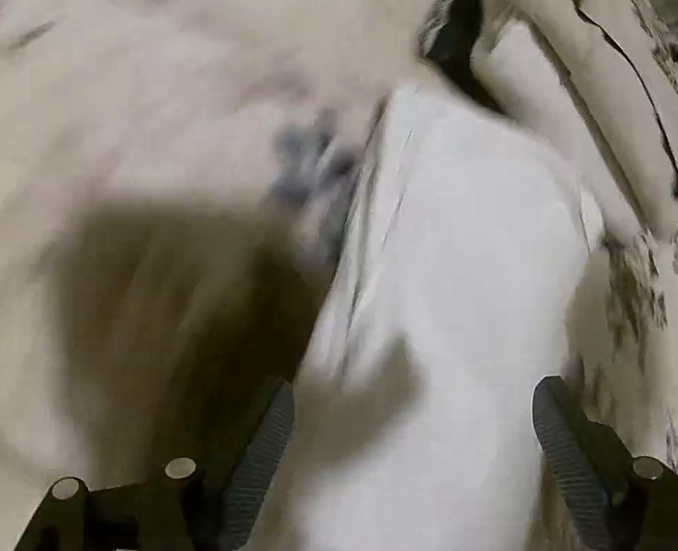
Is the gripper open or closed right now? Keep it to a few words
Open, jaws spread apart

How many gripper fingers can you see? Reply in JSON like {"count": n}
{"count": 2}

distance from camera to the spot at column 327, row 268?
209 mm.

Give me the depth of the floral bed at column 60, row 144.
146 mm.

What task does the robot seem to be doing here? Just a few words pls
Handling or folding white fabric

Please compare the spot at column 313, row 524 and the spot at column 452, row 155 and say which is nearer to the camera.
The spot at column 313, row 524.

